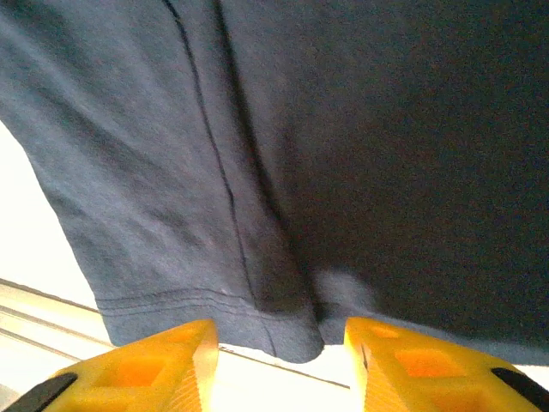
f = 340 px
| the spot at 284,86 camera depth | 3.4 inches |
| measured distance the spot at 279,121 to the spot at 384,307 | 2.6 inches |
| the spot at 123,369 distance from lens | 2.7 inches |
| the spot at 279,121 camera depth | 3.6 inches |
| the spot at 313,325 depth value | 4.7 inches |
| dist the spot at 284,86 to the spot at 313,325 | 3.2 inches |
